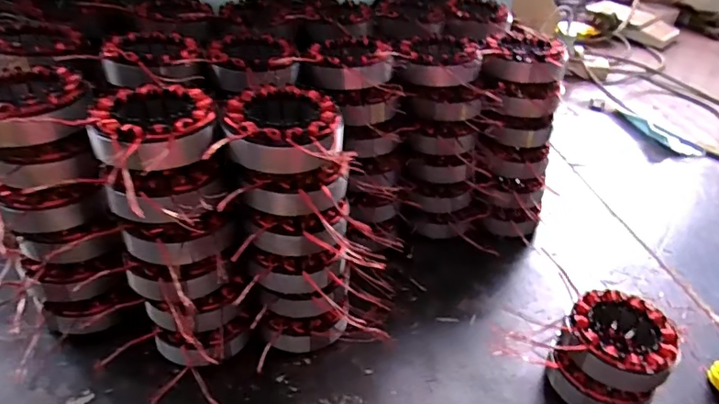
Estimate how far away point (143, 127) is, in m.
0.36
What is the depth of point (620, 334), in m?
0.42
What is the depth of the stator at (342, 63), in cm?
52.3
